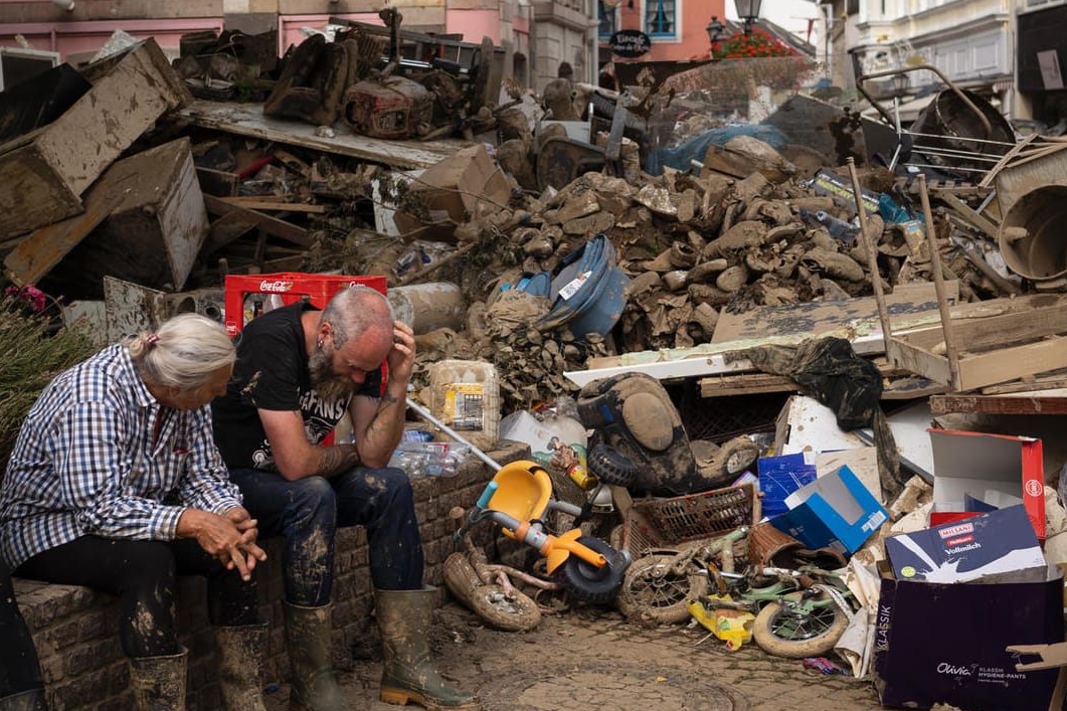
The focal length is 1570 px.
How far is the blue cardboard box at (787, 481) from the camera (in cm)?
705.9
